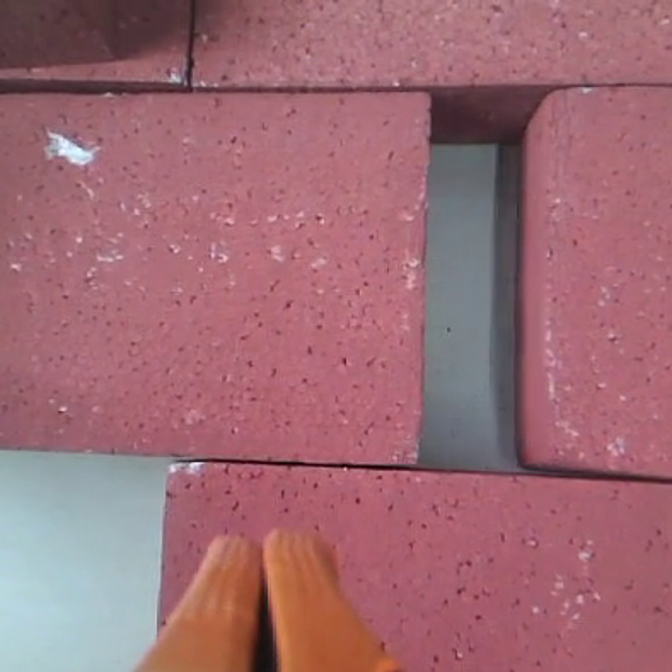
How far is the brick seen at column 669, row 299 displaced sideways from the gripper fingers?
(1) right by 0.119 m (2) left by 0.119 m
(1)
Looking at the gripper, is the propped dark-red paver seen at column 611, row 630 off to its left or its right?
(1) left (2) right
(2)
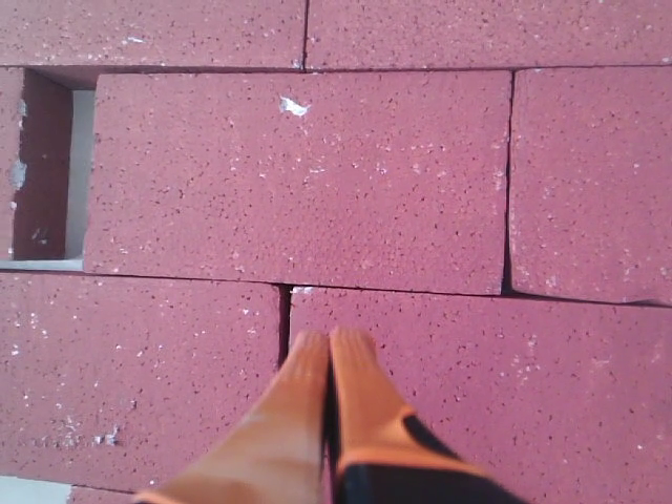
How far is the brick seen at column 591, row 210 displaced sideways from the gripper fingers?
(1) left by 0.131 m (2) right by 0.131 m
(2)
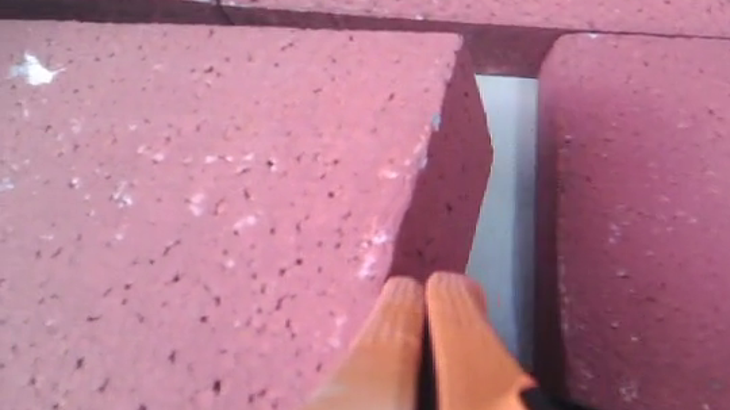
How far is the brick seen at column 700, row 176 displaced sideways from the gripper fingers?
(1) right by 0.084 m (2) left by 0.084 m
(1)
